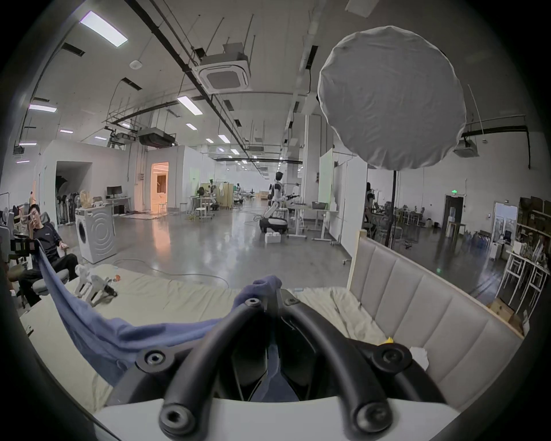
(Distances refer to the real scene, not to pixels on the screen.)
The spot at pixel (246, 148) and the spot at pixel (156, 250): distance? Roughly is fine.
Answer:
approx 6.0 m
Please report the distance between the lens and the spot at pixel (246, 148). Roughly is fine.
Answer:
7.0 m, roughly.
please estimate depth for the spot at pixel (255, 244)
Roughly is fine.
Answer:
Somewhere near 3.3 m.
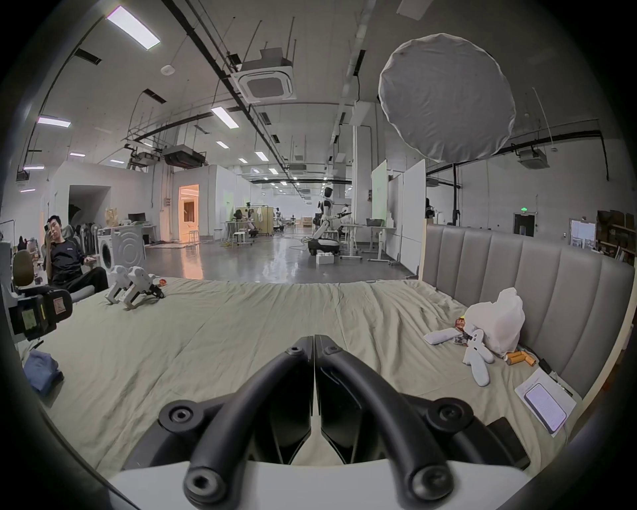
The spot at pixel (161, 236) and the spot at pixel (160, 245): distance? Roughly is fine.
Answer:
approx 0.5 m
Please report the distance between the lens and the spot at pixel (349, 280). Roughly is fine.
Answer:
2.7 m, roughly.
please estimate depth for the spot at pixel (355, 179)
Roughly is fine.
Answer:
Somewhere near 5.7 m.
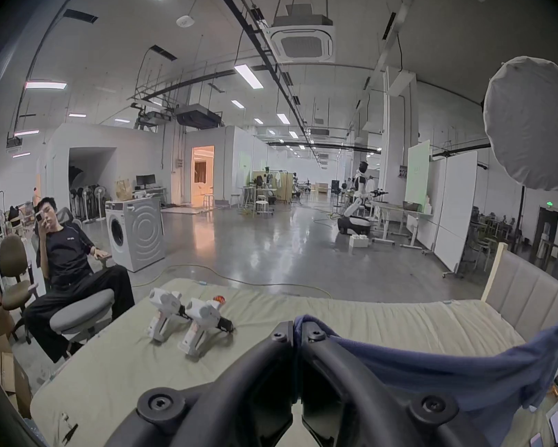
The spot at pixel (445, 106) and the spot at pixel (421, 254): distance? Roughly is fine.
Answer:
approx 5.7 m
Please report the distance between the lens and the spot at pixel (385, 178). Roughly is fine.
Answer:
5.0 m, roughly.
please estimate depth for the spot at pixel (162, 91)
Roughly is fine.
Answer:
Somewhere near 4.2 m.
